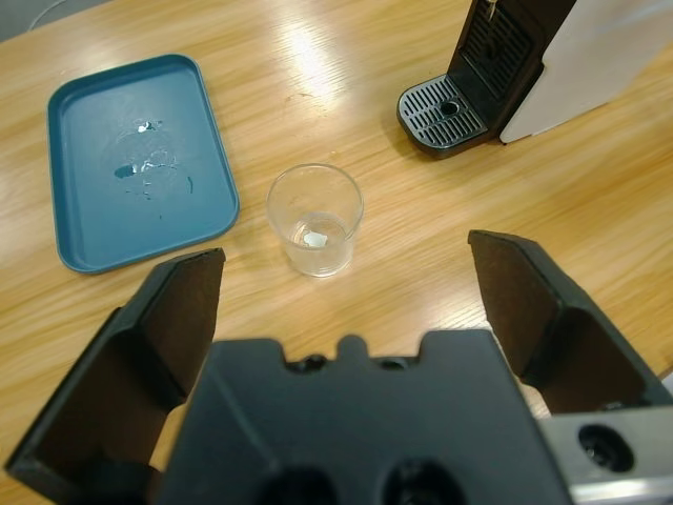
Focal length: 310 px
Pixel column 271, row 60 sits 372 millimetres from the camera.
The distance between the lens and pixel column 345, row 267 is 303 millimetres.
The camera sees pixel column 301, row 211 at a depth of 299 millimetres.
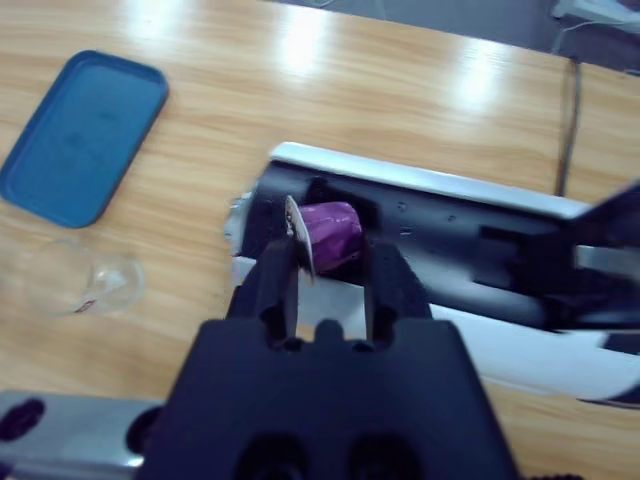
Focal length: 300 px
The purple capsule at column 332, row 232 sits 114 millimetres from the camera.
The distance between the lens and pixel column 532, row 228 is 132 millimetres.
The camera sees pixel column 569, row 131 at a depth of 369 millimetres.
